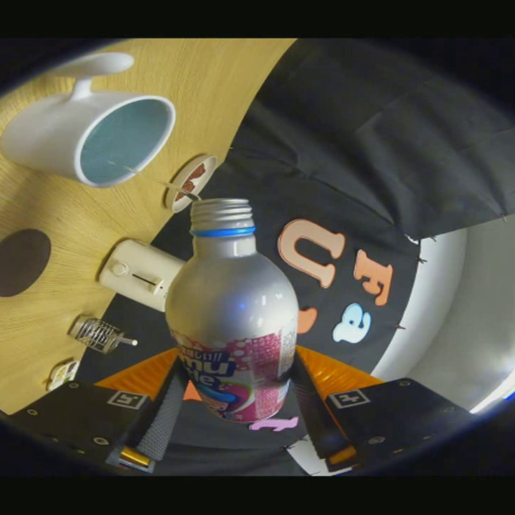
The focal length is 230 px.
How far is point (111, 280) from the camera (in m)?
0.422
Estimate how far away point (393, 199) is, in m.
0.826
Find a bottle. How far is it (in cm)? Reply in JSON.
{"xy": [231, 299], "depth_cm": 9.4}
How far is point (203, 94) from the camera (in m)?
0.283
